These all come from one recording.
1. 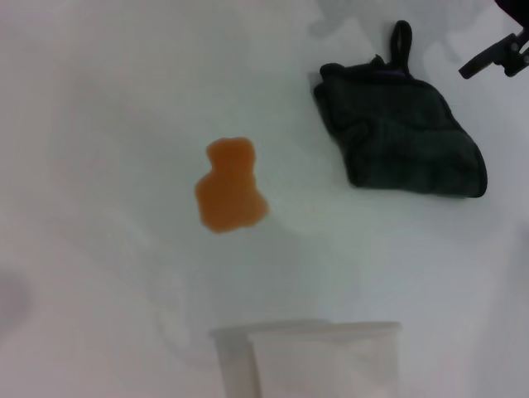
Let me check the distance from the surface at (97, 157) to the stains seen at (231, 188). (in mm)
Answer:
75 millimeters.
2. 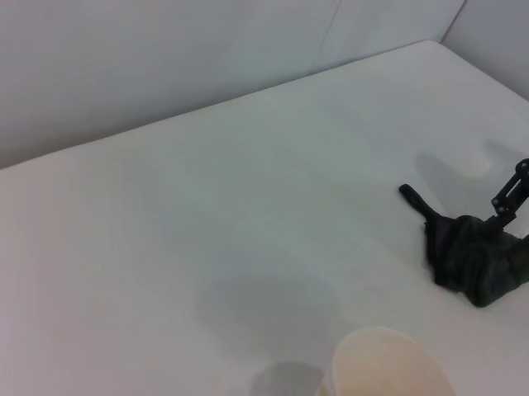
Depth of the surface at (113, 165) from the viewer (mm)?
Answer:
416 millimeters.
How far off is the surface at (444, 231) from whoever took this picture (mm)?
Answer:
471 millimeters.
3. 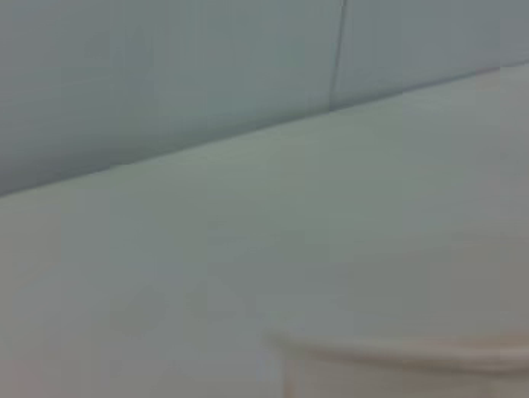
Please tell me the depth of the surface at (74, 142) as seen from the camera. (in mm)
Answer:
471 millimeters.
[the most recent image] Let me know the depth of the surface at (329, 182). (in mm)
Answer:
499 millimeters.
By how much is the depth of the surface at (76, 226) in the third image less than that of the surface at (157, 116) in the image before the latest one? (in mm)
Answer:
79 millimeters.
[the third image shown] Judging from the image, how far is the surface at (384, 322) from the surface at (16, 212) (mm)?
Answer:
173 millimeters.
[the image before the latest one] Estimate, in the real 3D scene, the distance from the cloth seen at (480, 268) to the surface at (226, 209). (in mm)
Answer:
226 millimeters.
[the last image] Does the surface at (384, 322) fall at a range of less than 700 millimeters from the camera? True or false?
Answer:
True.
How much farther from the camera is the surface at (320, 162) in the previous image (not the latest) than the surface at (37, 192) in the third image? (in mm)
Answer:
70 millimeters.
